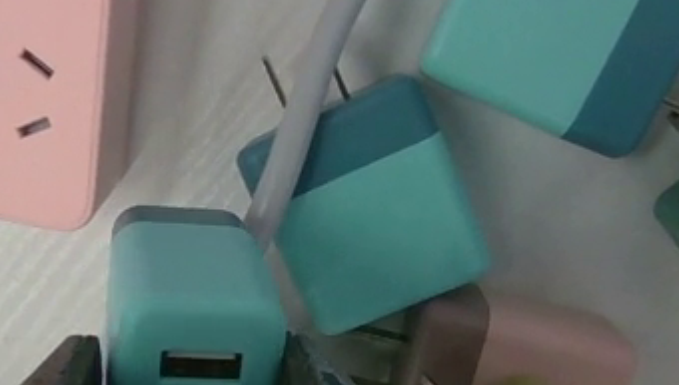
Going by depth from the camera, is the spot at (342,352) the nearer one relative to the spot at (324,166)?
no
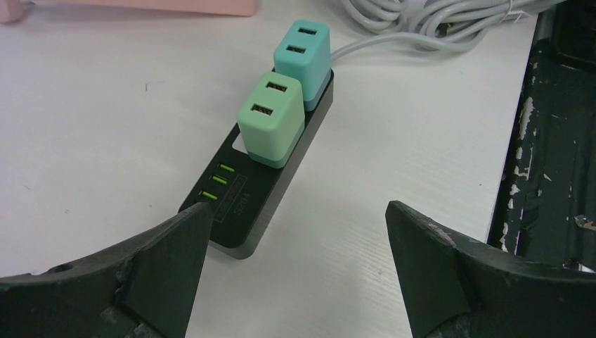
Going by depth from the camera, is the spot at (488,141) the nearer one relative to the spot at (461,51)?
yes
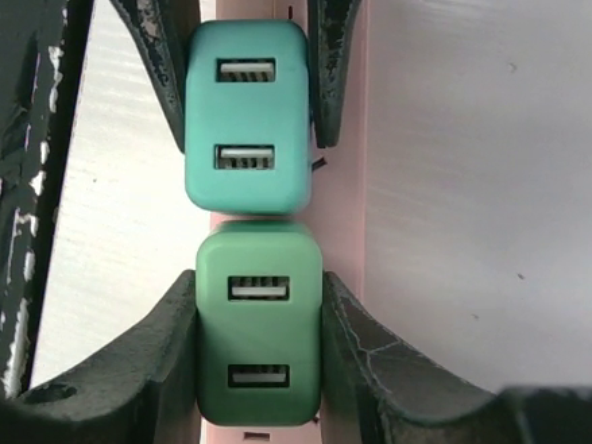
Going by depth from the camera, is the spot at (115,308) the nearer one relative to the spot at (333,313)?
no
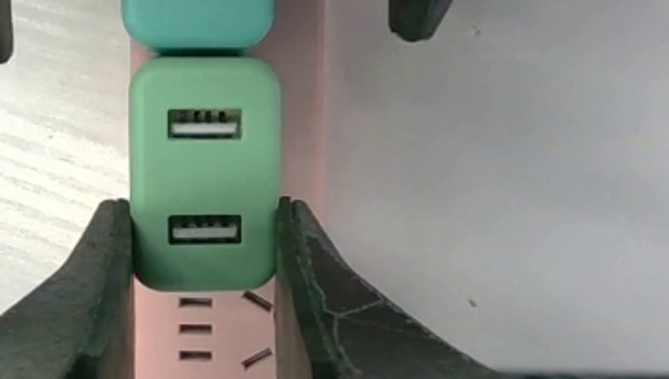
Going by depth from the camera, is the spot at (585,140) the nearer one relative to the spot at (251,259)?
no
